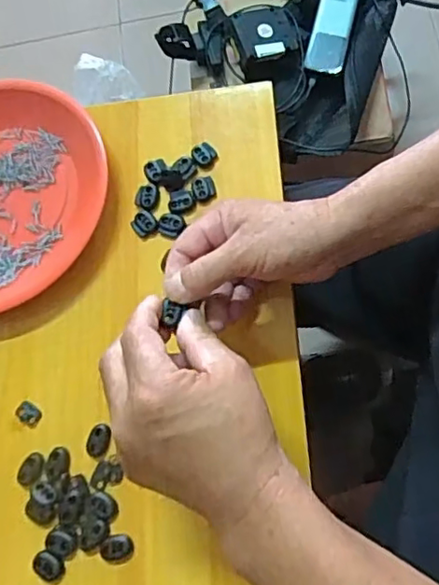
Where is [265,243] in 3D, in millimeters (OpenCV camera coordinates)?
(33, -36, 386)

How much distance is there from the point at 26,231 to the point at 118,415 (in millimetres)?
228

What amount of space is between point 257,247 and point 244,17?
0.490 m

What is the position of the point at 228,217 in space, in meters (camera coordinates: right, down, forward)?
(0.009, -0.056, 0.412)

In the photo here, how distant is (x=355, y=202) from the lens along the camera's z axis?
1.257ft

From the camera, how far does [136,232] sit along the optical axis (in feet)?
1.659

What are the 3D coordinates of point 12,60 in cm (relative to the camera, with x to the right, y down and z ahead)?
(-40.5, -47.9, 118.9)

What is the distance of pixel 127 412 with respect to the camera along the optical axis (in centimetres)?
35.9

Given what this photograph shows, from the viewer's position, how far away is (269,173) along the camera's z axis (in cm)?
50.1

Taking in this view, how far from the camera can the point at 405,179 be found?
1.246 feet

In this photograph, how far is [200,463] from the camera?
0.354m

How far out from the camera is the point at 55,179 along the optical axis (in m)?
0.527

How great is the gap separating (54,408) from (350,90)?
1.664 ft

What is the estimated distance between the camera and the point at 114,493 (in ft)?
1.603

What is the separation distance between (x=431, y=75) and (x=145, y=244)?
2.324ft

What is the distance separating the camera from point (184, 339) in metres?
0.399

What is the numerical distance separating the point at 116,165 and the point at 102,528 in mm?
267
